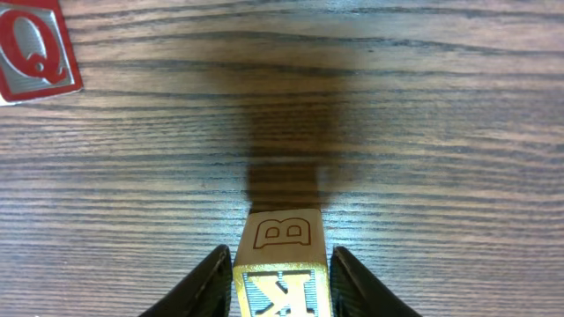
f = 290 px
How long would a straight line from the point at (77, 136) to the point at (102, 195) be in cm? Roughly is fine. 3 centimetres
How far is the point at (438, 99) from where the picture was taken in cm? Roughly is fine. 10 centimetres
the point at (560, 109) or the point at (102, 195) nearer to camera the point at (560, 109)
